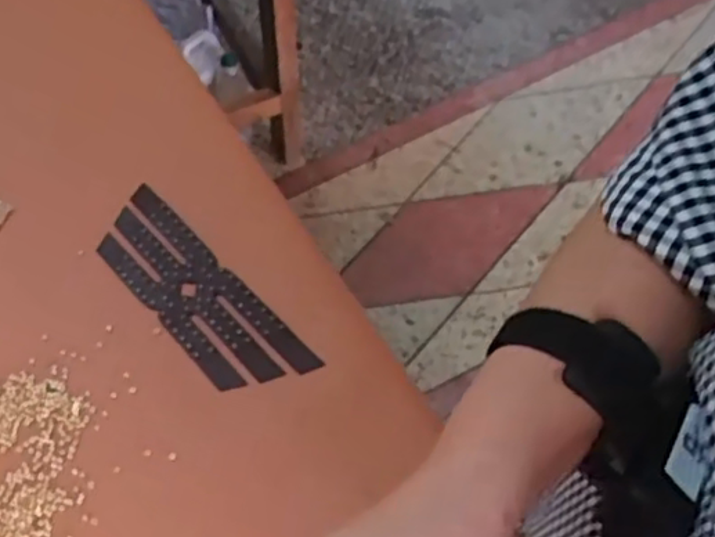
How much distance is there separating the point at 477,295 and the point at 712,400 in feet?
3.65

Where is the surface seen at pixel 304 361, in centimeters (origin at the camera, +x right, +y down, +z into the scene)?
(-3.9, 6.8, 56.8)

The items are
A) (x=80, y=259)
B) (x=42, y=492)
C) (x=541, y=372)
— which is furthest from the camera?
(x=80, y=259)

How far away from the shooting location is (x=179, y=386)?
1.824 ft

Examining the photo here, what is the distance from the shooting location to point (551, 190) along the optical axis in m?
1.54

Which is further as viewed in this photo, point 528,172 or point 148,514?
point 528,172

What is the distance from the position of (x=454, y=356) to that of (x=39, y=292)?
85.3 centimetres

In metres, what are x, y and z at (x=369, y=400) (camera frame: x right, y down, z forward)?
(0.006, 0.094, 0.565)

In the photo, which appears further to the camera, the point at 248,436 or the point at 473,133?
the point at 473,133

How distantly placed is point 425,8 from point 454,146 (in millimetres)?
374

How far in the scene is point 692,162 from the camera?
350 mm

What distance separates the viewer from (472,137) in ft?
5.17

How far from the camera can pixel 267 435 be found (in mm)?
541

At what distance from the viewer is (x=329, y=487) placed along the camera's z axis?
0.53 metres

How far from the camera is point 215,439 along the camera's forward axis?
53.8 cm

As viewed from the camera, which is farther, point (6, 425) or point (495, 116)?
point (495, 116)

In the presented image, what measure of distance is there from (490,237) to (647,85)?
1.400ft

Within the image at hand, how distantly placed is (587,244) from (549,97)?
1.30 metres

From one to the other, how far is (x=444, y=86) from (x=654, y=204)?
133.7 cm

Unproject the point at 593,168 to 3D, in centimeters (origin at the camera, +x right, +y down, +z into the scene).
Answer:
(41.5, -17.9, 155.3)

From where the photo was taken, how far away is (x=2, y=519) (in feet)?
1.63

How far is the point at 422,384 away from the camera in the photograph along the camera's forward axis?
1316 millimetres

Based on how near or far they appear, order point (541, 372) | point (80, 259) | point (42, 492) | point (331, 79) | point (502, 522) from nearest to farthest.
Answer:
point (502, 522), point (541, 372), point (42, 492), point (80, 259), point (331, 79)
